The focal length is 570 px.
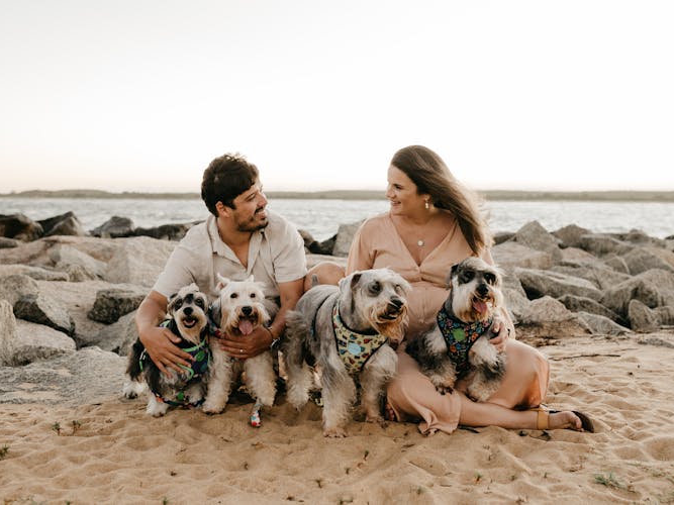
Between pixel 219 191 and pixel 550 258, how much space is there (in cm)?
1253

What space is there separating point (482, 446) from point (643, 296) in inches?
293

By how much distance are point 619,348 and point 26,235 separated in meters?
22.5

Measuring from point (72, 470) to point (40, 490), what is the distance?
13.7 inches

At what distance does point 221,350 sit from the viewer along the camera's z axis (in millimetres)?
5396

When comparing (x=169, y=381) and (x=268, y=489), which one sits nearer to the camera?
(x=268, y=489)

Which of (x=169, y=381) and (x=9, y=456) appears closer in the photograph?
(x=9, y=456)

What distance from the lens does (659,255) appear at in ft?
54.1

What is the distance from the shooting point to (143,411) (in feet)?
18.7

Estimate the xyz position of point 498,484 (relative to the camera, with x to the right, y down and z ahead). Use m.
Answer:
(1.16, 1.67, 4.09)

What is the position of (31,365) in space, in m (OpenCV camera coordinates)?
(-3.84, 1.42, 7.07)

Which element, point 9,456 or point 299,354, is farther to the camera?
point 299,354

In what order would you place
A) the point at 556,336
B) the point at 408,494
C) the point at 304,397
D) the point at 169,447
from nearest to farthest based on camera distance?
the point at 408,494 < the point at 169,447 < the point at 304,397 < the point at 556,336

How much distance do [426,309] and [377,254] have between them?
81 centimetres

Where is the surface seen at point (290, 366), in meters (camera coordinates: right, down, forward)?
(-0.46, 1.13, 5.64)

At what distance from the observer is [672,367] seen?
666 centimetres

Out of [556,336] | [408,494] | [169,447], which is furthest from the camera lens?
[556,336]

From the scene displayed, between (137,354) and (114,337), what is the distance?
3271 millimetres

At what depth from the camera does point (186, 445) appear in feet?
16.1

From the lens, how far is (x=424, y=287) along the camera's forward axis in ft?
18.6

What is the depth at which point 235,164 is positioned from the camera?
5.56m

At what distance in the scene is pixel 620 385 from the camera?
6072 millimetres

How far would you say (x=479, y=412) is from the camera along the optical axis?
507 cm
